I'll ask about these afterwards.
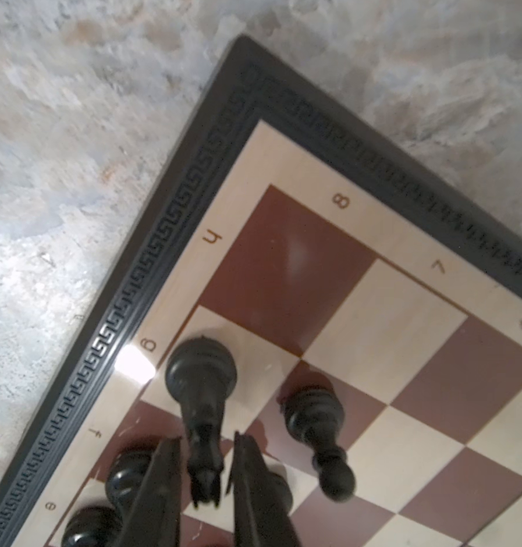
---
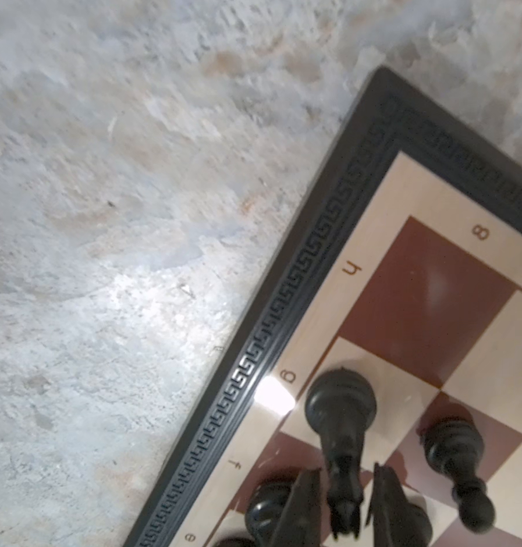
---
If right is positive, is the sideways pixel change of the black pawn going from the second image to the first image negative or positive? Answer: negative
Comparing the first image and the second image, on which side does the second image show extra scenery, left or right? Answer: left
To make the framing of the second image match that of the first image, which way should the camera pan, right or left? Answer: right
